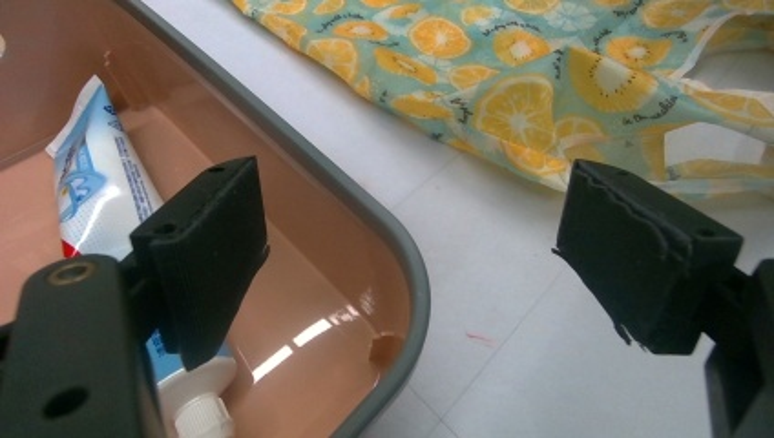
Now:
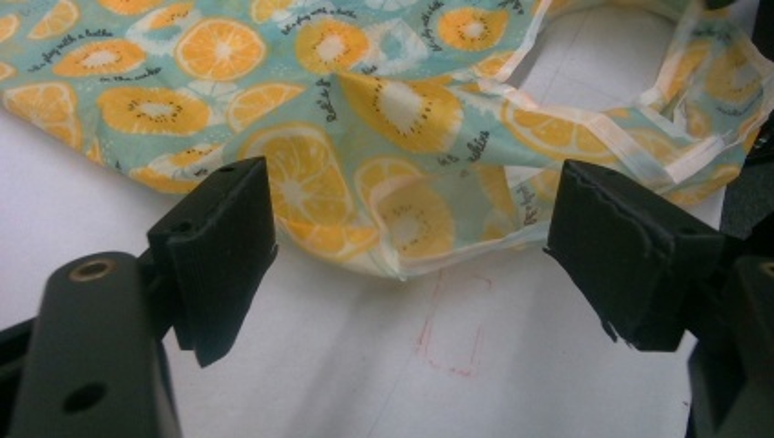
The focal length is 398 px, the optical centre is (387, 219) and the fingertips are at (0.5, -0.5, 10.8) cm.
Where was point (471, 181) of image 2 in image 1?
[634, 150]
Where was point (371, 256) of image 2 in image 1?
[561, 177]
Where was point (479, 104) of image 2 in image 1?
[667, 82]
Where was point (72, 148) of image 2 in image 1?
[344, 82]
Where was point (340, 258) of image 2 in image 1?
[540, 173]
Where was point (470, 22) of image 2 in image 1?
[633, 47]
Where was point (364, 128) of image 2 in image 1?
[571, 91]
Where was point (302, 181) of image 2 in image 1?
[528, 115]
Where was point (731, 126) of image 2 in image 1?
out of view
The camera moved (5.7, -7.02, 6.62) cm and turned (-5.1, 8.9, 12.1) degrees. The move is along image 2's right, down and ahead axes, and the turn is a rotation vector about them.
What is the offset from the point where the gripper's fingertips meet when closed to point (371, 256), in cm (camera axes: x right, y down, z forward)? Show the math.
Match in image 1: (561, 177)
Lens distortion: small
Corrected for the turn = (561, 177) rotated by (5.1, -8.9, -12.1) degrees = (479, 116)
Parallax in y = 116 - 256 = -140 px
Pixels from centre = 116 - 219 = -103 px
Depth = (focal length · move down - pixels from centre · move ahead) / parallax = (398 · (-7.02) - (-103) · 6.62) / (-140) = (-2793.96 - (-681.86)) / (-140) = -2112.1 / (-140) = 15.1 cm
Right of the camera = (x - centre x) · depth / focal length = (371 - 387) · 15.1 / 398 = -0.6 cm
Down from the camera = (y - centre y) · depth / focal length = (256 - 219) · 15.1 / 398 = 1.4 cm
From the fingertips = (right, down, depth) - fingertips = (-0.6, 1.4, 15.1) - (0.5, -0.5, 10.8) = (-1.1, 1.9, 4.3) cm
Would closing now pinch that exact spot? no
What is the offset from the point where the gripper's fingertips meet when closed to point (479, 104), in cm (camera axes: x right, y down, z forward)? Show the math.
Match in image 1: (667, 82)
Lens distortion: small
Corrected for the turn = (667, 82) rotated by (5.1, -8.9, -12.1) degrees = (557, 7)
Parallax in y = 7 - 104 = -97 px
Pixels from centre = 7 - 219 = -212 px
Depth = (focal length · move down - pixels from centre · move ahead) / parallax = (398 · (-7.02) - (-212) · 6.62) / (-97) = (-2793.96 - (-1403.44)) / (-97) = -1390.52 / (-97) = 14.3 cm
Right of the camera = (x - centre x) · depth / focal length = (479 - 387) · 14.3 / 398 = 3.3 cm
Down from the camera = (y - centre y) · depth / focal length = (104 - 219) · 14.3 / 398 = -4.1 cm
From the fingertips = (right, down, depth) - fingertips = (3.3, -4.1, 14.3) - (0.5, -0.5, 10.8) = (2.8, -3.6, 3.5) cm
Would closing now pinch that exact spot? no
